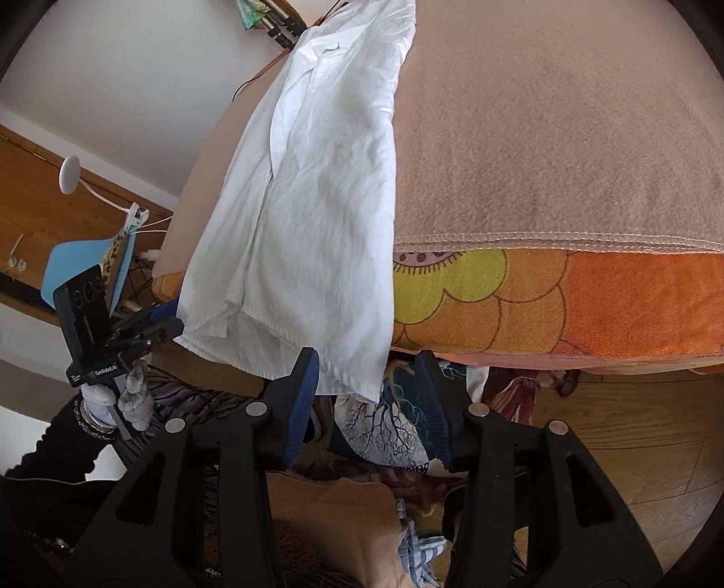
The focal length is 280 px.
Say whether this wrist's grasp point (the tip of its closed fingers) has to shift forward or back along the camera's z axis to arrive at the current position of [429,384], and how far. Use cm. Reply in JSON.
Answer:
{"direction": "back", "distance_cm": 3.7}

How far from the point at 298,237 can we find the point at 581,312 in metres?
0.164

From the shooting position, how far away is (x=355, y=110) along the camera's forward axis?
0.618 ft

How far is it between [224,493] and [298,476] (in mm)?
461

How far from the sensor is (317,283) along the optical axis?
6.20 inches

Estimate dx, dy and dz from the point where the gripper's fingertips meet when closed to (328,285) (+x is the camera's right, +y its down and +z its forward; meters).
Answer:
(-0.019, -0.037, 0.024)

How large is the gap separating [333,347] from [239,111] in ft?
1.872

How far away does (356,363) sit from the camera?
0.432 feet

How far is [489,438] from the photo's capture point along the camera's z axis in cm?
6.2

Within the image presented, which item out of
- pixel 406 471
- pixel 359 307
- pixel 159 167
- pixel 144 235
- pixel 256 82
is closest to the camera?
pixel 359 307

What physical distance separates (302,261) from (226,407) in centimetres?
46.7

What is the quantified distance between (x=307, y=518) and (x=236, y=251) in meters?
0.363

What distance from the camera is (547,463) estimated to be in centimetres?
5.1

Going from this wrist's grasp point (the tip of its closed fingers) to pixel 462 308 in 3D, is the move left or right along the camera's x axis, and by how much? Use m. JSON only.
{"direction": "right", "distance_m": 0.043}

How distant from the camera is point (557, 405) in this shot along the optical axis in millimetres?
333

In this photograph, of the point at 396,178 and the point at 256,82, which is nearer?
the point at 396,178

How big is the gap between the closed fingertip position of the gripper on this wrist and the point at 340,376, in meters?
0.015

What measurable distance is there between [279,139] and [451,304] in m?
0.219

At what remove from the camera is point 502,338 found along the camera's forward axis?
0.337ft

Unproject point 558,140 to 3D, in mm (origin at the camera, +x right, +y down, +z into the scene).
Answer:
(101, -75, 103)

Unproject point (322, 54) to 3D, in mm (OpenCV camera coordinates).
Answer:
(-44, -263, 234)

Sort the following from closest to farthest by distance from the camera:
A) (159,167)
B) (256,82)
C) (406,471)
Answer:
(406,471) → (256,82) → (159,167)

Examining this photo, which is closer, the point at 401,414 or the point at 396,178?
the point at 396,178

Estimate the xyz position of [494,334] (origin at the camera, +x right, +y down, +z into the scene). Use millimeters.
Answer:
(55, 20, 105)

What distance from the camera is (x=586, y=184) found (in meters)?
0.092

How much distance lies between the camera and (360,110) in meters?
0.185
